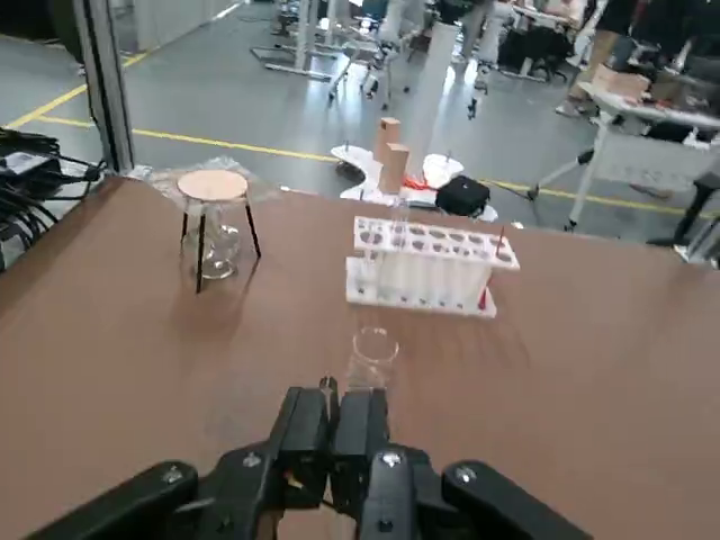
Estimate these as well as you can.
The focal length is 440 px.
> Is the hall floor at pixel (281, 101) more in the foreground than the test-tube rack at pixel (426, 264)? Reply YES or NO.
NO
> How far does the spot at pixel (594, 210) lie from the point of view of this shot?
2.909 meters
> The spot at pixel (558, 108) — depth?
5.070 meters
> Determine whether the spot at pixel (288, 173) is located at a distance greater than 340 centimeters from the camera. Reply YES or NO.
NO
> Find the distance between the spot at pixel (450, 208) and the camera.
2.234 meters
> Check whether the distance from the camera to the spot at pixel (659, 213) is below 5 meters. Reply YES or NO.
YES
